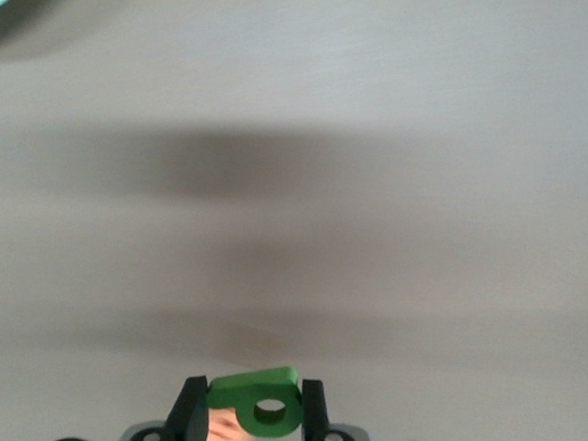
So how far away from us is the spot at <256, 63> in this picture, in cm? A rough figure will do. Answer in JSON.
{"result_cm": 20}
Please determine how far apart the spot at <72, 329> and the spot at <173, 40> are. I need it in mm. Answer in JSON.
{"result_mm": 156}
